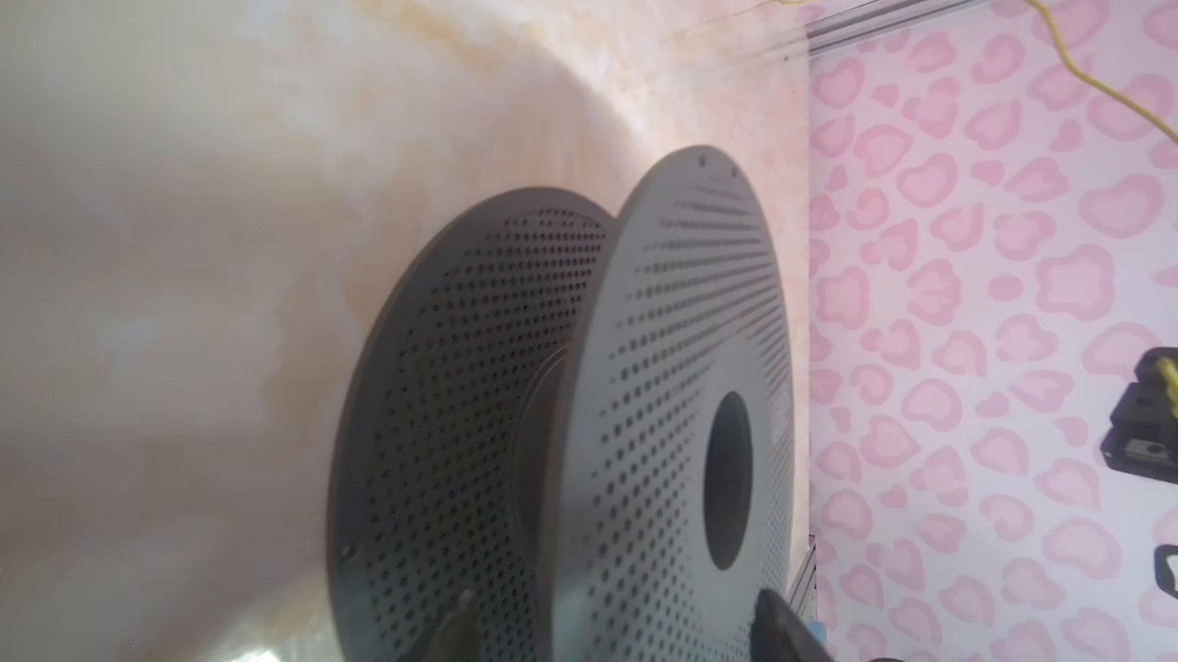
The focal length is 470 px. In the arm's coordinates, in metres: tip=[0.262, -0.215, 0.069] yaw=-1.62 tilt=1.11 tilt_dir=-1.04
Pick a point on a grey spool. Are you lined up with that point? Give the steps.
Grey spool: at (669, 461)
Where the gripper would land if lowered straight down: (608, 620)
Error right in the image: about 0.020 m
Error up in the image: about 0.027 m
Image right, in the arm's axes = (cos(yaw), sin(yaw)) = (cos(-1.62), sin(-1.62)) = (-0.049, -0.999)
Image up, in the arm's axes = (-sin(yaw), cos(yaw)) = (0.999, -0.049)
Move = error right * image right + error up * image up = 0.020 * (-0.049, -0.999) + 0.027 * (0.999, -0.049) = (0.026, -0.021) m
Goal = tip + move = (0.262, -0.215) + (0.026, -0.021) = (0.288, -0.236) m
Distance to move = sqrt(0.026^2 + (-0.021)^2) = 0.033 m
Lined up (within 0.02 m)? 0.033 >= 0.02, so no
